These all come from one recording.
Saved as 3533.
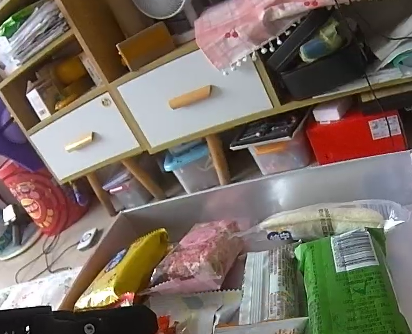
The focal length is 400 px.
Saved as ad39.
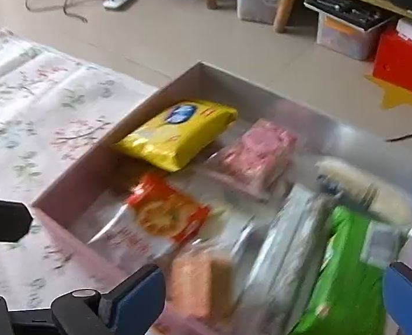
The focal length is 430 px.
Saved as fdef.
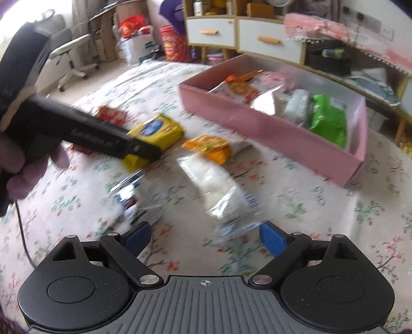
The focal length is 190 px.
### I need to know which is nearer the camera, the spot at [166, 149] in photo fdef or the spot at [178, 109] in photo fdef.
the spot at [166, 149] in photo fdef

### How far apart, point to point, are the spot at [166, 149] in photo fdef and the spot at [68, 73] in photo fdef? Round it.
2.3m

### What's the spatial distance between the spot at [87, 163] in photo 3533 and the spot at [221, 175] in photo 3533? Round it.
0.4m

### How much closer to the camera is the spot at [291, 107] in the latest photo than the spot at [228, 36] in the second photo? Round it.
0.9m

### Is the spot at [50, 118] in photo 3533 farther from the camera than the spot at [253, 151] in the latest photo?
yes

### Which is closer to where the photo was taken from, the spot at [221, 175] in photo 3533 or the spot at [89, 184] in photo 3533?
the spot at [221, 175] in photo 3533

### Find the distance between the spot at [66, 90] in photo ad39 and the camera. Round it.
0.4m

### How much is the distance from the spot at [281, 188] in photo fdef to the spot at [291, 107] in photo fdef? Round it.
0.1m

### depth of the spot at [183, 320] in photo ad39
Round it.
0.2m

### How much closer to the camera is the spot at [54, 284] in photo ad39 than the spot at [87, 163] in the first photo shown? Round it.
0.9m

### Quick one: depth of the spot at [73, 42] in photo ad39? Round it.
1.1m

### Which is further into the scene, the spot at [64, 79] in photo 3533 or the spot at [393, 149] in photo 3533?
the spot at [64, 79] in photo 3533

